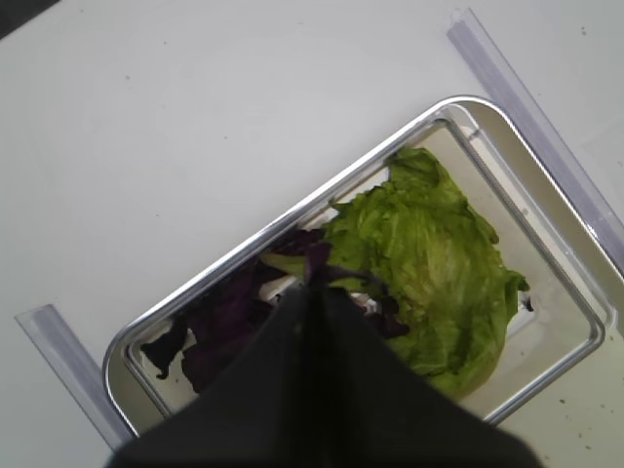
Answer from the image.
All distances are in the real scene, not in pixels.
The spot at pixel column 348, row 283 and the spot at pixel column 244, row 90: distance?
12.4 centimeters

Checking: how far is the spot at pixel column 119, row 88 from my camera right now?
27.1 centimeters

camera to the spot at pixel column 540, row 75 distance pls
28.0 centimeters

Determine whether the spot at pixel column 209, row 355 is located at a distance greater than 10 centimeters from the camera. True or false?
true

